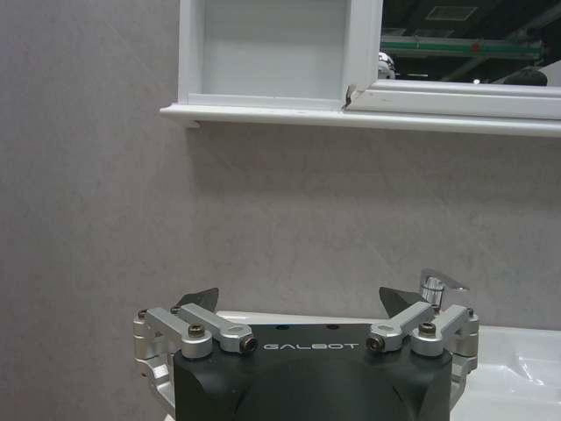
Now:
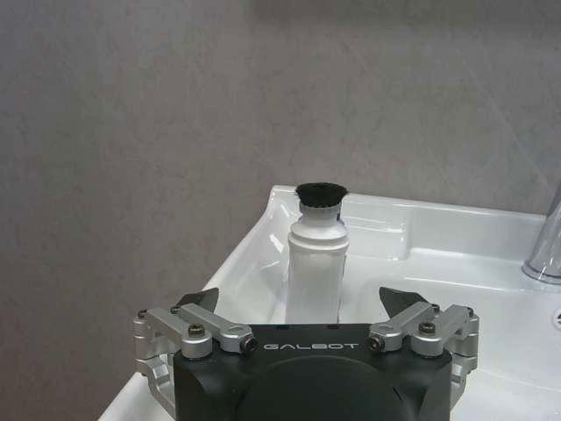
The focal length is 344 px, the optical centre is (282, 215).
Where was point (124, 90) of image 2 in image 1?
[93, 241]
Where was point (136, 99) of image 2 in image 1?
[102, 247]
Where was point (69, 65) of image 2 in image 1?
[46, 222]
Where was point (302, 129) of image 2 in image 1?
[237, 267]
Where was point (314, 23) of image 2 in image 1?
[241, 193]
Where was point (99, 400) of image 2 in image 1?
out of view
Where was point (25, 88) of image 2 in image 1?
[4, 240]
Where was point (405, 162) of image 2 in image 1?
[315, 288]
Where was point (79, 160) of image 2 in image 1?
[48, 297]
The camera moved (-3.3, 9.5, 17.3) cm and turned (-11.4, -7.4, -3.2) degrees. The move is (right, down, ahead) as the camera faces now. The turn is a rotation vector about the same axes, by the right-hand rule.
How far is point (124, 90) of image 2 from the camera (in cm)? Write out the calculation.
Same point in image 1: (93, 241)
Lens distortion: small
Without the rotation = (93, 241) rotated by (11.4, 7.4, 3.2) degrees = (147, 164)
Parallax in y = 164 - 90 = 74 px
Pixels from centre = 164 - 215 = -51 px
Depth = (focal length * move down - pixels from centre * move ahead) / parallax = (344 * 9.5 - (-51) * 17.3) / 74 = (3268 - (-882.3)) / 74 = 4150.3 / 74 = 56.1 cm
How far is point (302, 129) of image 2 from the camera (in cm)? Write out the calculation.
Same point in image 1: (237, 267)
Lens distortion: small
Without the rotation = (237, 267) rotated by (11.4, 7.4, 3.2) degrees = (281, 197)
Parallax in y = 197 - 129 = 68 px
Pixels from centre = 197 - 215 = -18 px
Depth = (focal length * move down - pixels from centre * move ahead) / parallax = (344 * 9.5 - (-18) * 17.3) / 68 = (3268 - (-311.4)) / 68 = 3579.4 / 68 = 52.6 cm
